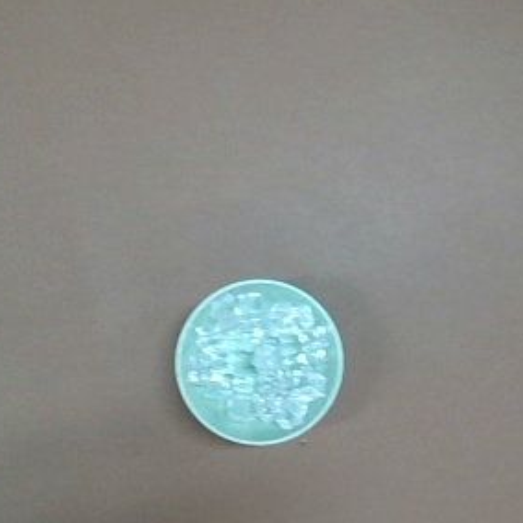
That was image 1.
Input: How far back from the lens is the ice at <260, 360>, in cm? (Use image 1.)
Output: 60.4 cm.
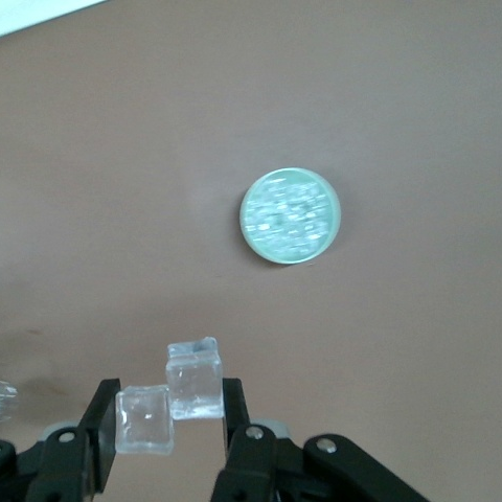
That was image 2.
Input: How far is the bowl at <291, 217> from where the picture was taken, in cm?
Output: 59.6 cm.
